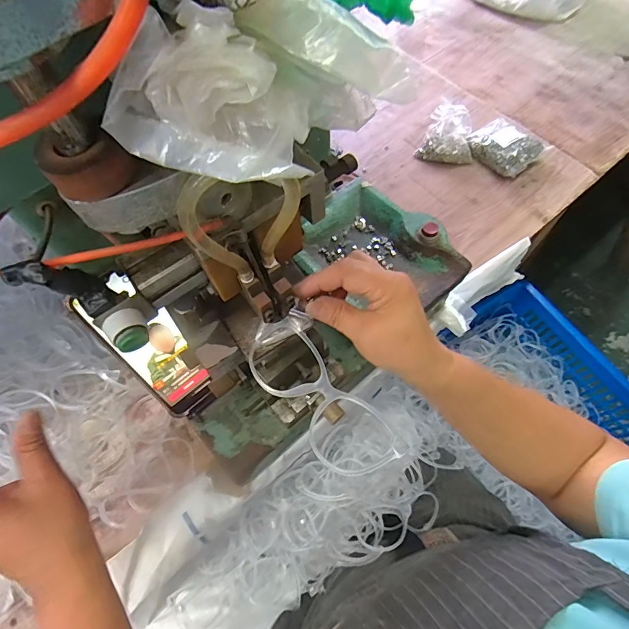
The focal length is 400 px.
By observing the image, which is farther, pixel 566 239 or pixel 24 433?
pixel 566 239

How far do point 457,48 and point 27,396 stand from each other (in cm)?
86.7

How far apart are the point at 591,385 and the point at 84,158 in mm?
1022

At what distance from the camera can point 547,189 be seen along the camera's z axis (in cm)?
58.8

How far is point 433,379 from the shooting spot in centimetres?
28.9

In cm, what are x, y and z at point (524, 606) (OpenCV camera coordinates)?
(11.9, 16.6, 22.7)

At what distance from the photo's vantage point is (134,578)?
0.404 meters

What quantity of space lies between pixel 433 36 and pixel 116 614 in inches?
38.25

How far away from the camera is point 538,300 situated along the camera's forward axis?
90.0 cm

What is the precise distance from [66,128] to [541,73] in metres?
0.801

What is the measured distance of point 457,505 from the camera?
0.544m

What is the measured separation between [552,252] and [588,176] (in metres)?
0.835

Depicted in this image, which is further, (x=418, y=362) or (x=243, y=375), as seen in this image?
(x=243, y=375)

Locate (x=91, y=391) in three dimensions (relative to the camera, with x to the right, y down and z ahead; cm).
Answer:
(-27.5, 9.5, 49.1)

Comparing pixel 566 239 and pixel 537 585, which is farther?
pixel 566 239

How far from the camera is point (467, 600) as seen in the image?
24.9 cm

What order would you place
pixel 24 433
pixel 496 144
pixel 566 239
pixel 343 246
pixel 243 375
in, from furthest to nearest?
pixel 566 239, pixel 496 144, pixel 343 246, pixel 243 375, pixel 24 433

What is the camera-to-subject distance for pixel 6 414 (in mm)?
386

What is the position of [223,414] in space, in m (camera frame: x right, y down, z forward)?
(-0.098, 0.108, 0.428)

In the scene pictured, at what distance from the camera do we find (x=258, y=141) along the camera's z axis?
0.450 ft

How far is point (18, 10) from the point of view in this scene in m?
0.101

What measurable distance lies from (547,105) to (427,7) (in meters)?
0.347

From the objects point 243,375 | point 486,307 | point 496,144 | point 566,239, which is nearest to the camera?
point 243,375
